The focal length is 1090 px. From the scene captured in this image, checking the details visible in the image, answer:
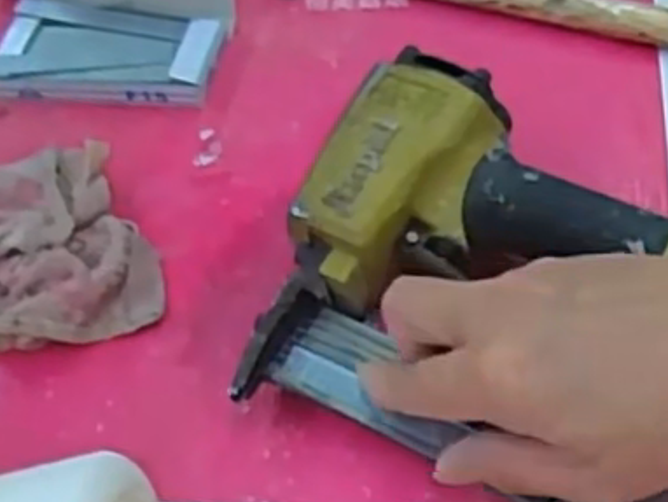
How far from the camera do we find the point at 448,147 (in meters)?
0.45

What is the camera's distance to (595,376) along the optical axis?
327mm

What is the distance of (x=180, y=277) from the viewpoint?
50.1 centimetres

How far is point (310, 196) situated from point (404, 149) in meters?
0.04

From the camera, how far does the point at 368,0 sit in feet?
2.02

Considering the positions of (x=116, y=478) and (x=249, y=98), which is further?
(x=249, y=98)

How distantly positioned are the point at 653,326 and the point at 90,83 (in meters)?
0.36

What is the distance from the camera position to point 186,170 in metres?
0.55

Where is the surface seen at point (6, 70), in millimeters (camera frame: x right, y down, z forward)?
(-176, -97, 593)

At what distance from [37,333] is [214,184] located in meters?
0.11

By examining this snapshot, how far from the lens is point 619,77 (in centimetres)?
53.9

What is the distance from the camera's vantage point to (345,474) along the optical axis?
0.42 meters

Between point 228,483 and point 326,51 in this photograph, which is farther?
point 326,51

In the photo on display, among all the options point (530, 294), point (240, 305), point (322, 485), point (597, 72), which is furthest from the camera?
point (597, 72)

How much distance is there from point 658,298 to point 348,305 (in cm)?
14.3

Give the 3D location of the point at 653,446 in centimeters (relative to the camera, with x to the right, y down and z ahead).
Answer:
(9.7, 5.9, 32.7)

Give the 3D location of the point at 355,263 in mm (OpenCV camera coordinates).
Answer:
(9, 5, 432)

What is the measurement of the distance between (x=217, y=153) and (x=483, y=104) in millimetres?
152

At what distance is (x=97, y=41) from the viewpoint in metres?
0.60

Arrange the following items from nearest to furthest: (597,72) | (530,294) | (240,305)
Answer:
(530,294) < (240,305) < (597,72)

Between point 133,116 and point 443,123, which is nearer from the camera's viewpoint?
point 443,123

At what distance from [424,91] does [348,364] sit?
0.391 feet

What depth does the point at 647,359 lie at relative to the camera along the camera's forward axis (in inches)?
12.78
